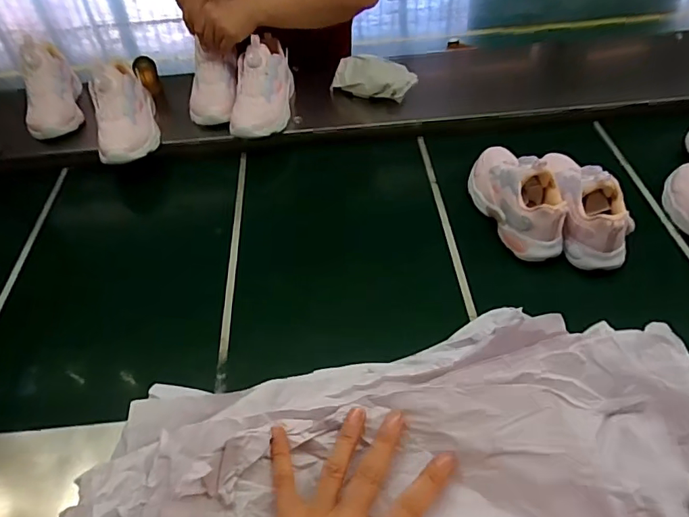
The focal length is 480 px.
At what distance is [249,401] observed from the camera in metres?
0.361

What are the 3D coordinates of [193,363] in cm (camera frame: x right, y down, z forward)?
(-27.1, 18.8, 86.4)

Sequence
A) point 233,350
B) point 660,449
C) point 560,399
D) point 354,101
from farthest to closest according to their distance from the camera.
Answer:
point 354,101 > point 233,350 > point 560,399 > point 660,449

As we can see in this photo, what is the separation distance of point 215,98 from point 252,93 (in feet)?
0.237

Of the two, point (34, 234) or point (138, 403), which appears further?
point (34, 234)

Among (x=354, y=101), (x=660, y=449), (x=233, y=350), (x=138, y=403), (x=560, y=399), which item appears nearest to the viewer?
(x=660, y=449)

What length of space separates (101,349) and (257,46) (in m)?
0.584

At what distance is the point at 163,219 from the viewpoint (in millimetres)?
866

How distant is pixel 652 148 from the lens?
997 mm

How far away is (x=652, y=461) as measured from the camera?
0.270 m

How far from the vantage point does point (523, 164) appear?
648 mm

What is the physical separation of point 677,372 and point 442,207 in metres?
0.469

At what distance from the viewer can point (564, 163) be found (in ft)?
2.320

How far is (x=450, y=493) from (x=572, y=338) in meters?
0.137

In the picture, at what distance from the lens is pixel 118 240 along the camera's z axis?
853 mm

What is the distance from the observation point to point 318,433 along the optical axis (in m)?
0.339

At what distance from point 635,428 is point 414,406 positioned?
134 millimetres

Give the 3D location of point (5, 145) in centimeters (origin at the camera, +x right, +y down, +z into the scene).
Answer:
(-58.8, -19.5, 83.4)

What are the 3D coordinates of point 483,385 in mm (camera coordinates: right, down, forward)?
(95, 87, 330)

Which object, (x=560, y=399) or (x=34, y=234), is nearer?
(x=560, y=399)

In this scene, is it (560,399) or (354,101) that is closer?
(560,399)

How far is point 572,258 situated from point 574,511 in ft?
1.433

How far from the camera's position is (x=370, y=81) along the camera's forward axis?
84.6cm
